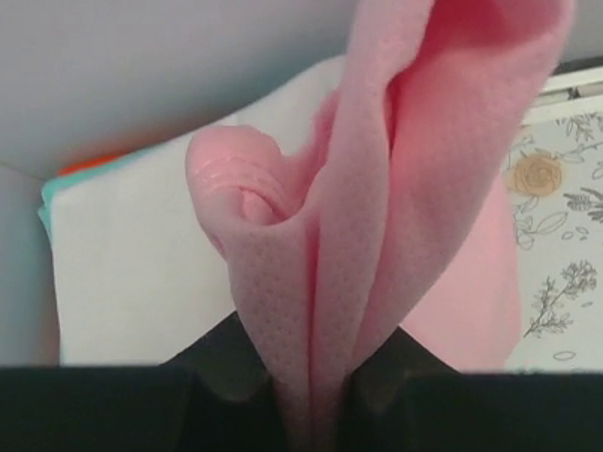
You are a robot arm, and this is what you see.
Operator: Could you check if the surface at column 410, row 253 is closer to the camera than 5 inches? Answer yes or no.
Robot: yes
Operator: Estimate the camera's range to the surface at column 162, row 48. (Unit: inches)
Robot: Around 11.7 inches.
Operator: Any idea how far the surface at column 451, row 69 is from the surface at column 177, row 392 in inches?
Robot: I get 2.2 inches.
